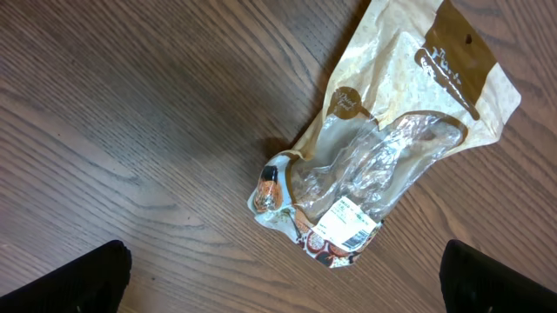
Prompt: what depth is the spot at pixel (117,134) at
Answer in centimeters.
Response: around 21.2 cm

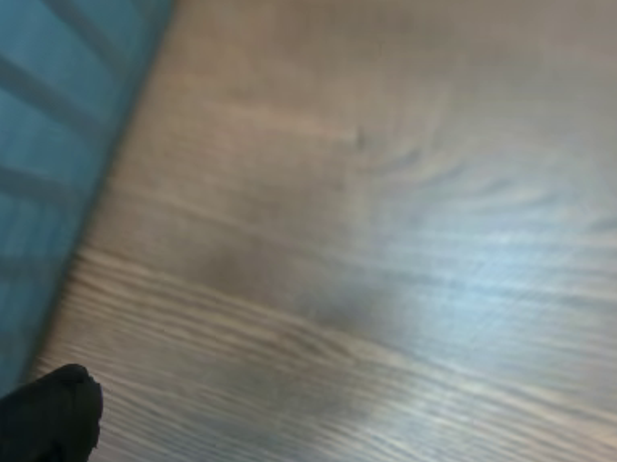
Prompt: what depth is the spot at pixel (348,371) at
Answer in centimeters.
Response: around 31.7 cm

